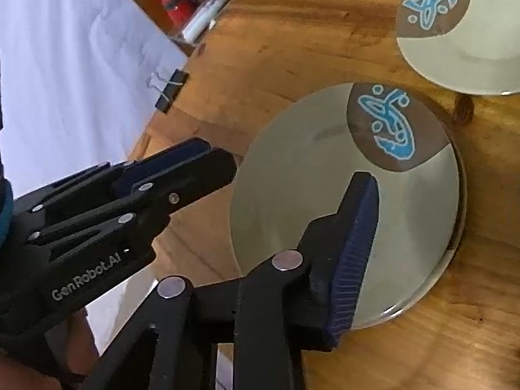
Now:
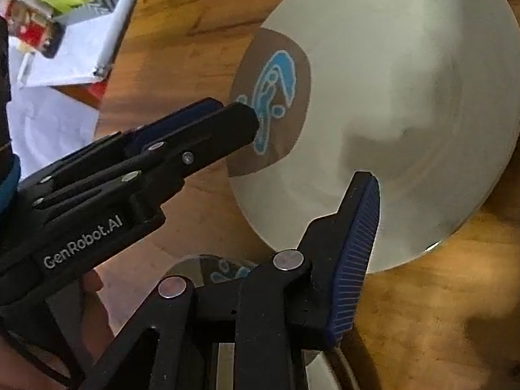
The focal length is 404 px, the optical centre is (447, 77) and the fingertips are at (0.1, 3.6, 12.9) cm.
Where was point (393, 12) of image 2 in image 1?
out of view
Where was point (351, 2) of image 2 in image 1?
out of view
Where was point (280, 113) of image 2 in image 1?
[444, 10]
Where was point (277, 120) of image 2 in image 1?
[441, 14]
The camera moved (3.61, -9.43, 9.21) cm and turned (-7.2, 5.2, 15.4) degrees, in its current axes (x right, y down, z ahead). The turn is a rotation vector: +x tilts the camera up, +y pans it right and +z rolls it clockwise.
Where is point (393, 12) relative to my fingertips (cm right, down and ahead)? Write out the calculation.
Same point in image 1: out of view, so can't triangulate
Depth by eye ≈ 18.4 cm
Right of the camera = (x - centre x) × depth / focal length = (393 - 447) × 18.4 / 404 = -2.5 cm
Down from the camera = (y - centre y) × depth / focal length = (12 - 77) × 18.4 / 404 = -3.0 cm
From the fingertips = (right, down, depth) - fingertips = (-2.5, -3.0, 18.4) - (0.1, 3.6, 12.9) = (-2.6, -6.6, 5.5) cm
Between the fingers? no
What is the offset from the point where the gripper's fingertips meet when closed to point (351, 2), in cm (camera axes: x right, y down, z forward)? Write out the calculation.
Same point in image 1: out of view, so can't triangulate
Depth by eye ≈ 19.3 cm
Right of the camera ≈ -4.8 cm
Down from the camera ≈ -3.7 cm
From the fingertips = (right, down, depth) - fingertips = (-4.8, -3.7, 19.3) - (0.1, 3.6, 12.9) = (-4.9, -7.3, 6.4) cm
Between the fingers? no
